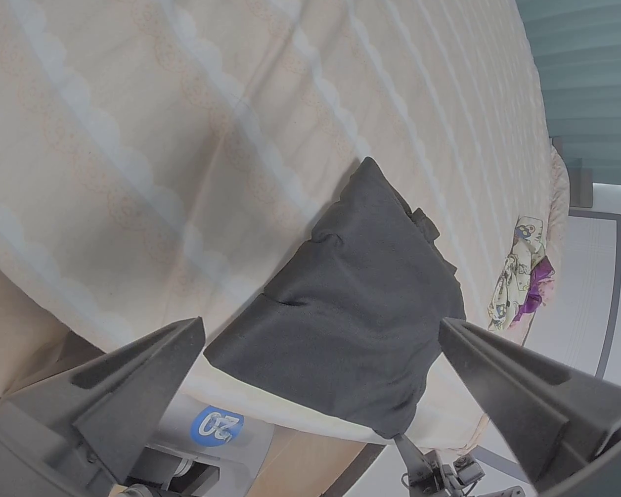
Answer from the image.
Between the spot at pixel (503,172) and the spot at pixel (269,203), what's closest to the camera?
the spot at pixel (269,203)
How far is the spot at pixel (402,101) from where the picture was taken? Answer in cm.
22.2cm
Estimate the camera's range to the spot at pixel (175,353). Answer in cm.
8.0cm
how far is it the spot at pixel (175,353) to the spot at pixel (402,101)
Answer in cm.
27.0cm
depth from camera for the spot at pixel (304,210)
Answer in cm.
18.4cm
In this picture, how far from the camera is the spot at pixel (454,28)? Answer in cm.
26.4cm
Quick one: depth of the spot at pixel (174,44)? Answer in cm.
10.7cm
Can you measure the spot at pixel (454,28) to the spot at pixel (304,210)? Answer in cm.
38.3cm
